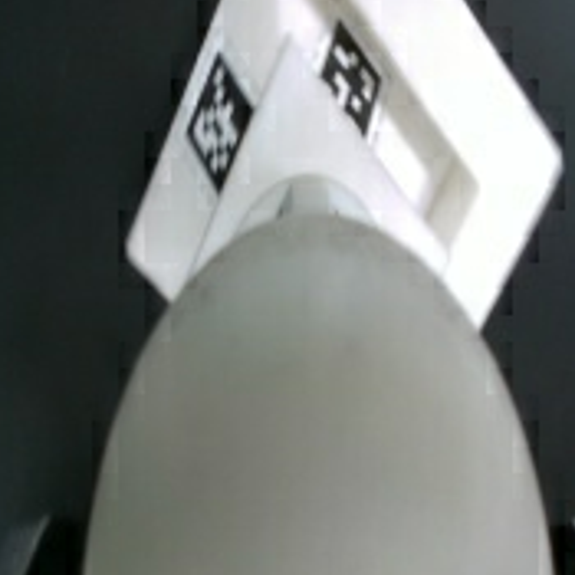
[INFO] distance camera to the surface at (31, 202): 19.1 centimetres
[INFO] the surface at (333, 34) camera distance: 18.0 centimetres
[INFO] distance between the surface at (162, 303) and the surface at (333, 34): 8.7 centimetres
